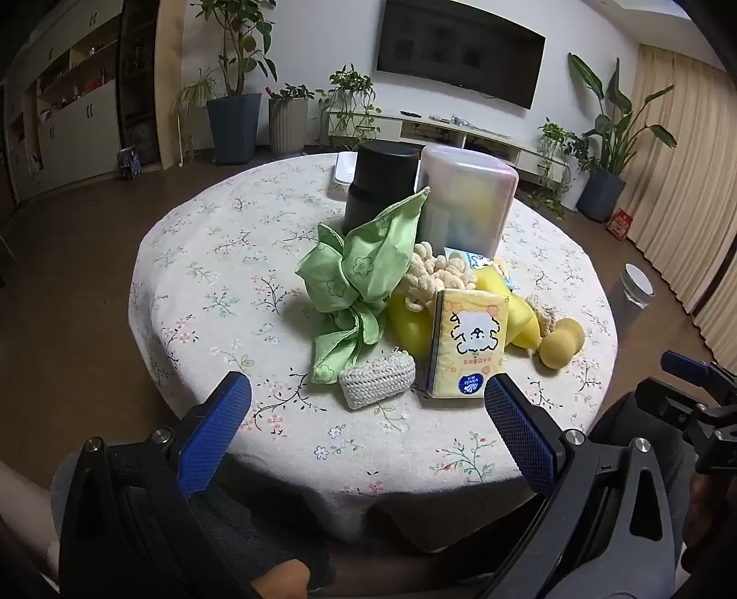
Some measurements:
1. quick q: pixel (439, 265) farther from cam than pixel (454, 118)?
No.
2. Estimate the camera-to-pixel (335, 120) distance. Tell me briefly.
It's roughly 1.65 m from the lens.
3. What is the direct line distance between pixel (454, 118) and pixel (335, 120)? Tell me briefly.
Roughly 0.94 m.
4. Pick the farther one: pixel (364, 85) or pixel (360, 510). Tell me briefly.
Pixel (364, 85) is deeper.
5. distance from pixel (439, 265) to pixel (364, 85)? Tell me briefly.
~1.93 m
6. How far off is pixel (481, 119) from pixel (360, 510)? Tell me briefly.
Around 2.56 m.
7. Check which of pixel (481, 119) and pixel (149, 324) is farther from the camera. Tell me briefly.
The more distant is pixel (481, 119).
